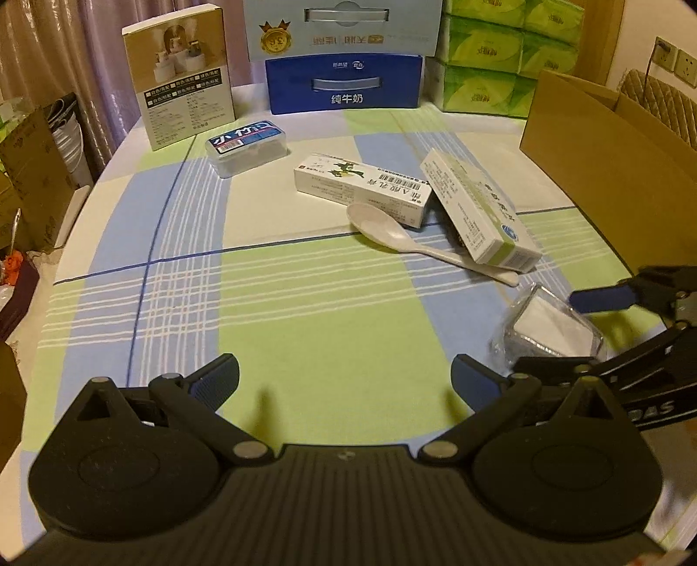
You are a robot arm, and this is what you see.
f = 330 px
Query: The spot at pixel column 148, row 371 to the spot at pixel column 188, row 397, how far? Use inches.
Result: Roughly 6.0in.
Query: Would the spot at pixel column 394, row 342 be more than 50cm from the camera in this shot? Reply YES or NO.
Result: NO
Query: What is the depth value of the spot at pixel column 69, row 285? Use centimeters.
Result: Somewhere near 23.6cm.
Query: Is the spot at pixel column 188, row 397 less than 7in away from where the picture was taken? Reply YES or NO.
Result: YES
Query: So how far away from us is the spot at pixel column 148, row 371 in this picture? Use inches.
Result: I'd say 7.6in.
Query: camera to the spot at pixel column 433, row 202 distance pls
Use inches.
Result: Its depth is about 12.1in.
